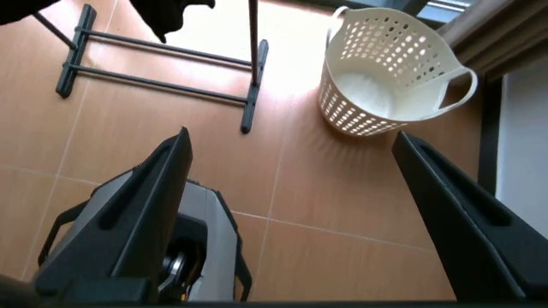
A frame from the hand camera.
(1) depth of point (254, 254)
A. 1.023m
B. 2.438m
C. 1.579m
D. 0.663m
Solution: A
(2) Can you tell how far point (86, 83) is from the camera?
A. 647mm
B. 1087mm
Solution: B
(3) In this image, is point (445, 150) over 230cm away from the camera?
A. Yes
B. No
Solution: B
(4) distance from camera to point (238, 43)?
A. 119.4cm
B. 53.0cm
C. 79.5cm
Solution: A
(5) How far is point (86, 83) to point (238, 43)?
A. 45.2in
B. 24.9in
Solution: B
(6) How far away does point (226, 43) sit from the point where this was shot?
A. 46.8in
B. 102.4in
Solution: A
